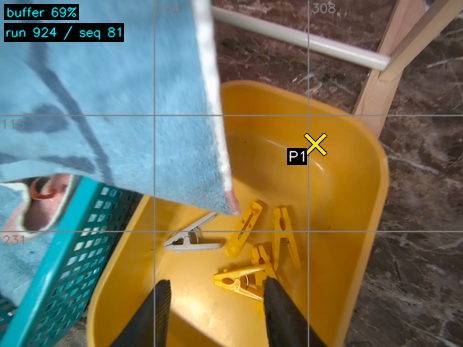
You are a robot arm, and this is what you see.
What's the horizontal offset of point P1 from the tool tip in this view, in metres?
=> right 0.096
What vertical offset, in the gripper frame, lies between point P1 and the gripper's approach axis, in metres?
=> up 0.031
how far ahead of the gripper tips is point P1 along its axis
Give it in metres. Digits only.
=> 0.120
